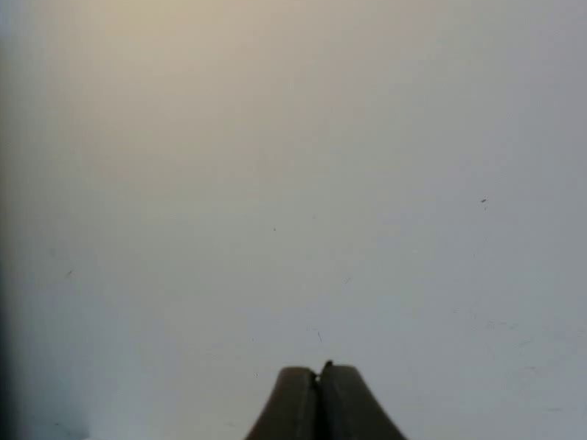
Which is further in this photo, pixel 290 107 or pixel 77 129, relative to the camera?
pixel 77 129

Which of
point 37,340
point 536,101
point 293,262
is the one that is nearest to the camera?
point 536,101

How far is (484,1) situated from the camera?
0.625 m

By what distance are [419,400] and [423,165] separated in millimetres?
258

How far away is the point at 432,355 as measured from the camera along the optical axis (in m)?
0.711

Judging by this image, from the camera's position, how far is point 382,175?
2.346 ft

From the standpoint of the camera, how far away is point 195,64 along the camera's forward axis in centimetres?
85.2

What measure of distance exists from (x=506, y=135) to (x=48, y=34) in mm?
716

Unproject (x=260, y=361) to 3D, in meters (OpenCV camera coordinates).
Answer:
(-0.043, 0.184, 0.860)

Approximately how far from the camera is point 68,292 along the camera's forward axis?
1090mm

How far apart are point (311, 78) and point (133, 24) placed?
11.78 inches

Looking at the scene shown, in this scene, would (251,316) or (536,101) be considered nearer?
(536,101)

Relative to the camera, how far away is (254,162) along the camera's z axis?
81.8cm

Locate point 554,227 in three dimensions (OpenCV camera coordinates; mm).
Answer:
(240, 7, 616)

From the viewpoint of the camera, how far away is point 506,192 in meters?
0.638

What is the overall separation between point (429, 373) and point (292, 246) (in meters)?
0.217

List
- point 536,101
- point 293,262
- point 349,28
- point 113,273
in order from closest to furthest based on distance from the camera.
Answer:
1. point 536,101
2. point 349,28
3. point 293,262
4. point 113,273

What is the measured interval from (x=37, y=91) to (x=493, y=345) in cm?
78.4

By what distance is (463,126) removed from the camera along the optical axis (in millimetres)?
653

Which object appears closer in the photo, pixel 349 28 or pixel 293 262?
pixel 349 28

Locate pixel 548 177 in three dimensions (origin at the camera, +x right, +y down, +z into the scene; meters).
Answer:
(0.233, -0.038, 0.613)

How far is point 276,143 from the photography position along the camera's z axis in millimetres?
793

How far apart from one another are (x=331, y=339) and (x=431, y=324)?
5.25 inches
